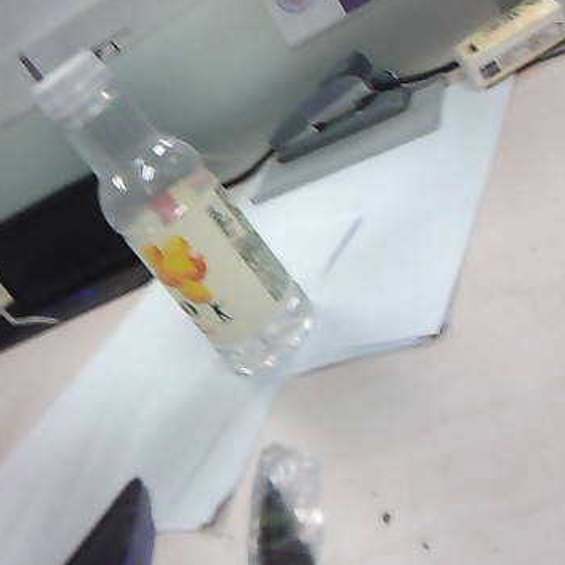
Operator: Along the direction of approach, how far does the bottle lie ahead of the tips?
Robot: 10.5 inches
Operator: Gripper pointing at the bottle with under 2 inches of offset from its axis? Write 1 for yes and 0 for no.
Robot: 0
